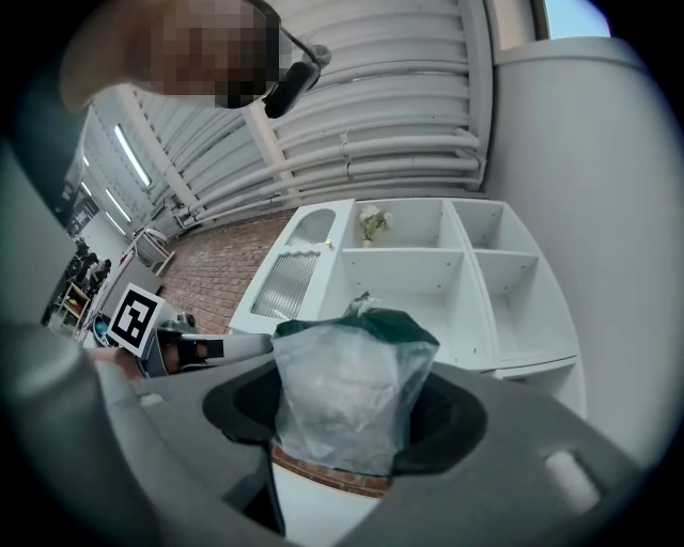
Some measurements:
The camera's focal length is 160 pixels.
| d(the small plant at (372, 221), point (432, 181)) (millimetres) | 968 |
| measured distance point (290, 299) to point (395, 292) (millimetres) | 446 |
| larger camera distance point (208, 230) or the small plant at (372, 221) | point (208, 230) |
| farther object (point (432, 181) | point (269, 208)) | point (269, 208) |
